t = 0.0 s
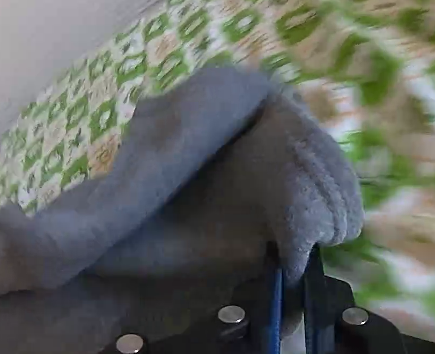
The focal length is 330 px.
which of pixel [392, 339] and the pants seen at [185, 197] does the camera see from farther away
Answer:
the pants seen at [185, 197]
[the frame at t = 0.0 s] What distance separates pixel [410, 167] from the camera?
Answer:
5.5 in
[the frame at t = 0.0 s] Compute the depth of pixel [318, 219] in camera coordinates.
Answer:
4.4 in
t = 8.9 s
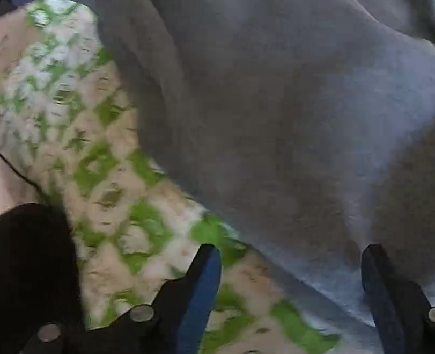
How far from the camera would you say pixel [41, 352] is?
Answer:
2.6 in
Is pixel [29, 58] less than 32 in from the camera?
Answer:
yes
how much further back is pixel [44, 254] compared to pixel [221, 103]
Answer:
1.6 in
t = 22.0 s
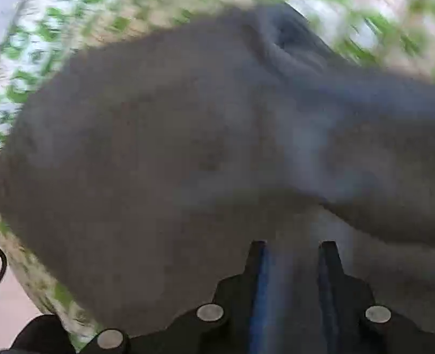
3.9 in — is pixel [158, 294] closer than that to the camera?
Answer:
no
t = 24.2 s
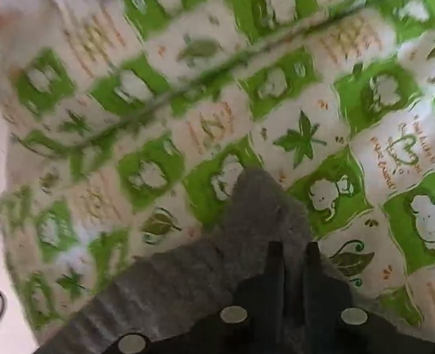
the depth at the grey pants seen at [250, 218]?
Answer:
5.2 in
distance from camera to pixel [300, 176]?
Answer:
6.3 in
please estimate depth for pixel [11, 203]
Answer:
10.2 in
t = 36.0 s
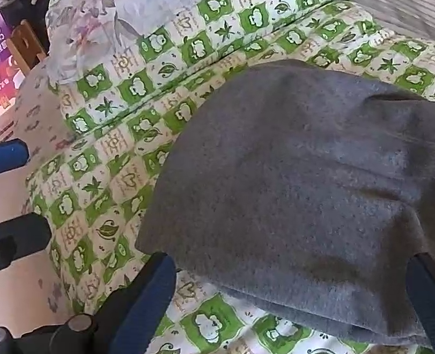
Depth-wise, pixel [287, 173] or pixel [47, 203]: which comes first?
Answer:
pixel [287, 173]
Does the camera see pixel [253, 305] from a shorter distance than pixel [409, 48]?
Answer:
yes
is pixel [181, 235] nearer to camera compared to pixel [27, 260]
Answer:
yes
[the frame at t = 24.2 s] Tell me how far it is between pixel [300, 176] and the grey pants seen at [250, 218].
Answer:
1.7 in
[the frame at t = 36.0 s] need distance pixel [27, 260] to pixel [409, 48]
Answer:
23.8 in
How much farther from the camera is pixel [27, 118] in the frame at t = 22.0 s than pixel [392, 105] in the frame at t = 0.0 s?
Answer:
6.0 in
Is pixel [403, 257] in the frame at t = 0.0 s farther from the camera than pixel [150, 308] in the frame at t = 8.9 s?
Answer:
yes
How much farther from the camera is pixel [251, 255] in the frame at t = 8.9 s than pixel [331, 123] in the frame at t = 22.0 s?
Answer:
1.0 in
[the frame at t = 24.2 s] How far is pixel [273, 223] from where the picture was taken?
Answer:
5.0 in
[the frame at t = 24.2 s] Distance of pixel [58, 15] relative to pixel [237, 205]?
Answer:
5.0 in
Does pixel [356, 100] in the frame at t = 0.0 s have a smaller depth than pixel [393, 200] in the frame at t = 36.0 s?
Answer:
yes
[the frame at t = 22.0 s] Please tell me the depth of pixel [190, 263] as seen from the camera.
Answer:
7.3 in
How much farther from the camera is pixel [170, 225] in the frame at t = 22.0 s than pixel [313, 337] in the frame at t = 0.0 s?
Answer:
5.0 in
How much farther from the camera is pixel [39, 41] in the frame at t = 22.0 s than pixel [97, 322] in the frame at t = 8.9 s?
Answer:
7.3 in
